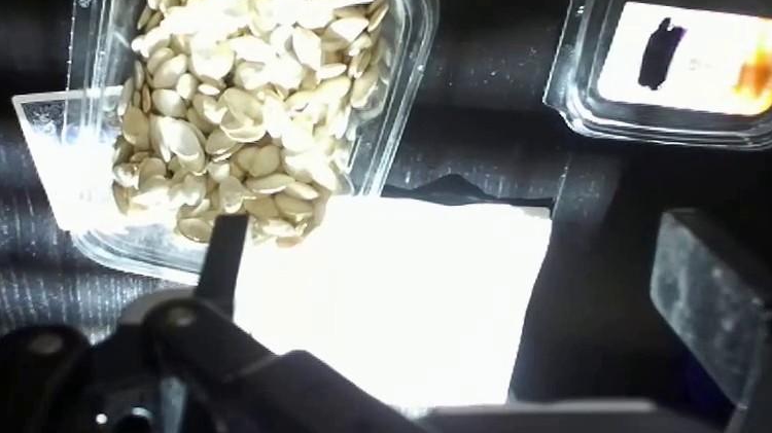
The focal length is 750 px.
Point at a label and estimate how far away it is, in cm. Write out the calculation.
Pixel: (694, 60)
Opposite edges: (697, 110), (708, 12)
Size in the image = sqrt((708 - 697)^2 + (110 - 12)^2) = 99 px
True size: about 5.3 cm
Depth = focal length * true size / size in the image = 750 * 5.3 / 99 = 40.2 cm
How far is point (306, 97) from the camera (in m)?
0.344
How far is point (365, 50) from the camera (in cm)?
33.9
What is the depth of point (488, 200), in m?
0.430
